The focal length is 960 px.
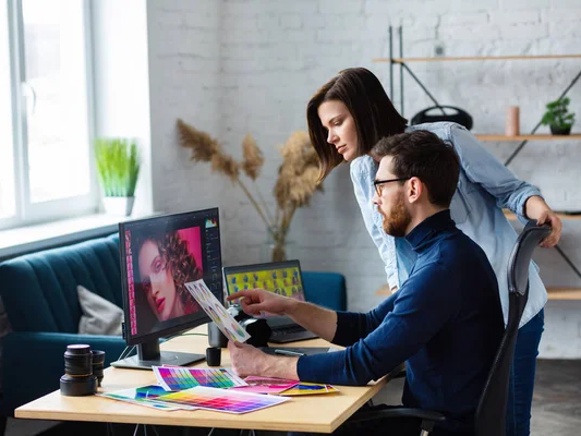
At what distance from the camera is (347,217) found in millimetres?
5761

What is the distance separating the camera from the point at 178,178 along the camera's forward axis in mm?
5249

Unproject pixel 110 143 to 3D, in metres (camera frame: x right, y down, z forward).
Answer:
(-0.88, -0.37, 4.73)

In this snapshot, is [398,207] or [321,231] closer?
[398,207]

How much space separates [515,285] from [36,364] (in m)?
2.05

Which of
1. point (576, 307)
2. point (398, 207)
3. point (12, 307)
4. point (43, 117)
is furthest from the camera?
point (576, 307)

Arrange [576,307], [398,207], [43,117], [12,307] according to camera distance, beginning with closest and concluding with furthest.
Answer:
[398,207], [12,307], [43,117], [576,307]

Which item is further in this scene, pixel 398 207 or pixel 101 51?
pixel 101 51

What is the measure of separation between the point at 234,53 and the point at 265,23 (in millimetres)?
258

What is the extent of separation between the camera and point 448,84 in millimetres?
5543

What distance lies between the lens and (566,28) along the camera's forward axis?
212 inches

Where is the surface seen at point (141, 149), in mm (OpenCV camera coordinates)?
(-770, -351, 4962)

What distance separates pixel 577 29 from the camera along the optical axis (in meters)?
5.37

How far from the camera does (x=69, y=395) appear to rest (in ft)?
7.53

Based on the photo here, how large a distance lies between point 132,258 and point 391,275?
2.52 ft

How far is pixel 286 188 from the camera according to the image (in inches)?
211

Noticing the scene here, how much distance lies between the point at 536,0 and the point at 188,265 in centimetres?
340

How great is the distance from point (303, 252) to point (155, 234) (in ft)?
10.7

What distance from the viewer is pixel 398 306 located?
87.8 inches

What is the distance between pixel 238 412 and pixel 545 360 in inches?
151

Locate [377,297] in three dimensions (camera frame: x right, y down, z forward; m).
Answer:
(0.52, 0.47, 5.77)

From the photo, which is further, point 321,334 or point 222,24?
point 222,24

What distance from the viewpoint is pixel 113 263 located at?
168 inches
